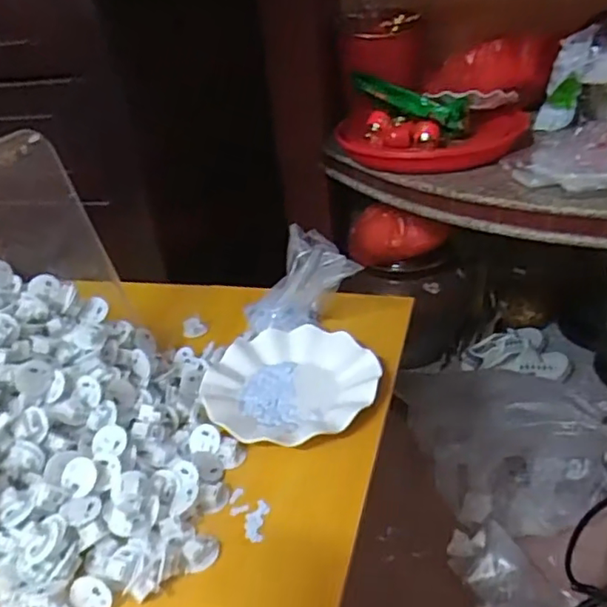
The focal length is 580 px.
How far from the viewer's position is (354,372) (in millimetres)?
632

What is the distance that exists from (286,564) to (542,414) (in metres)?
0.551

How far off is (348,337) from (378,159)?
0.478m

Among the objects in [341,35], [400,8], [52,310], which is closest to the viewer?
[52,310]

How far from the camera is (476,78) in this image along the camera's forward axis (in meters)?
1.160

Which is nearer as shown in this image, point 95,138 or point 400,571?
point 400,571

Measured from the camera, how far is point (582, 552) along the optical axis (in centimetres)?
103.3

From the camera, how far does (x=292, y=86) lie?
1214 millimetres

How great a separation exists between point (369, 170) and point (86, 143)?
57.5 cm

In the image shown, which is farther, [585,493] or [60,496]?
[585,493]

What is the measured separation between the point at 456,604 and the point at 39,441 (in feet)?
2.628

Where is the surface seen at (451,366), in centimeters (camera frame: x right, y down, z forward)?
(34.8, 14.7, 135.7)

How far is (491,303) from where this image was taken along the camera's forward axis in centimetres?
143.9

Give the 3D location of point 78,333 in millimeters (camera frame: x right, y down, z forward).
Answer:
(-236, 32, 608)

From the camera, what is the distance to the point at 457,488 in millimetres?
1159

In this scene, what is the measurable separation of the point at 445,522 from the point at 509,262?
594mm

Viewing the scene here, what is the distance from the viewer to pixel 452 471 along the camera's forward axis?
1.187 m

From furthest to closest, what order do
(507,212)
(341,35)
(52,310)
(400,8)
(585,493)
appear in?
(400,8)
(341,35)
(585,493)
(507,212)
(52,310)

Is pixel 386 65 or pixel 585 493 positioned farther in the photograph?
pixel 386 65

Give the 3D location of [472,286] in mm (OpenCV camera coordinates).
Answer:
(407, -42, 1390)

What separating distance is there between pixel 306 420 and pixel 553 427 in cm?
46.1

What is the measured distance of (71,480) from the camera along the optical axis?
0.499 metres

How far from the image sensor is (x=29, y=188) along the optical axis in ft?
2.761
